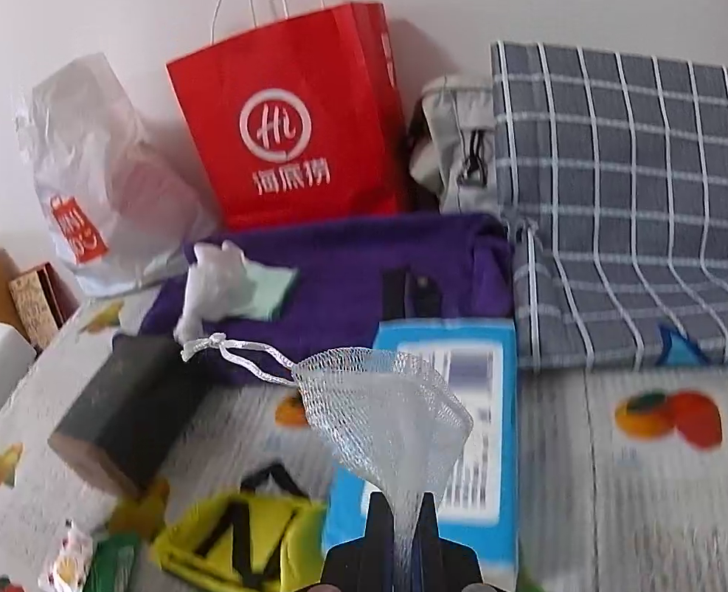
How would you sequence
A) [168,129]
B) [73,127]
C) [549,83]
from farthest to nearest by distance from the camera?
[168,129] → [73,127] → [549,83]

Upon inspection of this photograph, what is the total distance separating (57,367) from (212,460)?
34.2 centimetres

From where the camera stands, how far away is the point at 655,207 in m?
0.360

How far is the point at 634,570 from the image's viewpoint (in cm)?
17.7

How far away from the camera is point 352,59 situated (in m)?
0.426

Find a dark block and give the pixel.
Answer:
[133,404]

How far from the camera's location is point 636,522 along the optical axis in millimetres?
200

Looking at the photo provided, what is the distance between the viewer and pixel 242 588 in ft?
0.656

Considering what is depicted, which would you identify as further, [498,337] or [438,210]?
[438,210]

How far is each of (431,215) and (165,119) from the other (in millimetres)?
440

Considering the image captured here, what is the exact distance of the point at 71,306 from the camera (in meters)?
0.892

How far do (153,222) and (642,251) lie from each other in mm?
546

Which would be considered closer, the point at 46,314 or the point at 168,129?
the point at 168,129

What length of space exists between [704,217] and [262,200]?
487mm

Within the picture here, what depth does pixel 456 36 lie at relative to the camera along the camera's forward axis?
495 mm

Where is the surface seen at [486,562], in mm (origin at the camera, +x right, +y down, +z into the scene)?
(51, 109, 161)

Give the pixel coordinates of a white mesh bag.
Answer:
[391,404]

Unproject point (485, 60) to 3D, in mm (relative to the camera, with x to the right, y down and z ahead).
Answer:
(142, -303, 505)

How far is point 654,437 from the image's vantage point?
0.793ft
